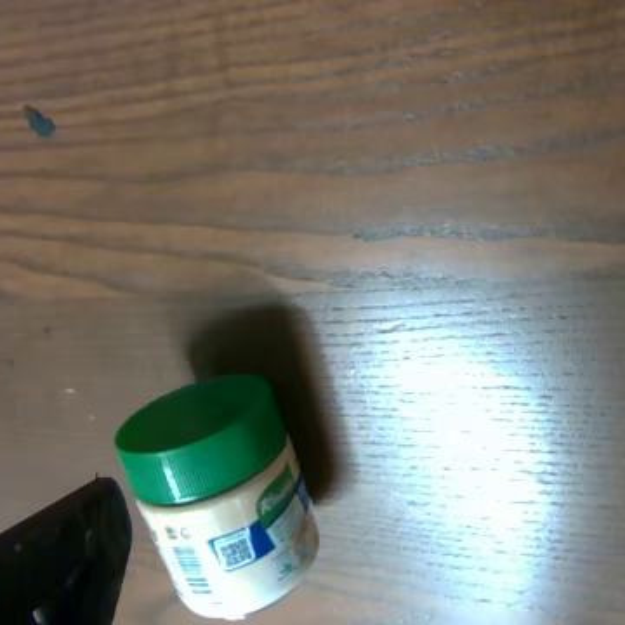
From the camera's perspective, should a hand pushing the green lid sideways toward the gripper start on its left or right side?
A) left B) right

A) left

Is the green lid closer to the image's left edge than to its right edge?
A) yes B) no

A) yes

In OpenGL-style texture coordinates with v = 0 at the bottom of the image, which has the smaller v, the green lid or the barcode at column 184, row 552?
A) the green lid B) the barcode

B) the barcode

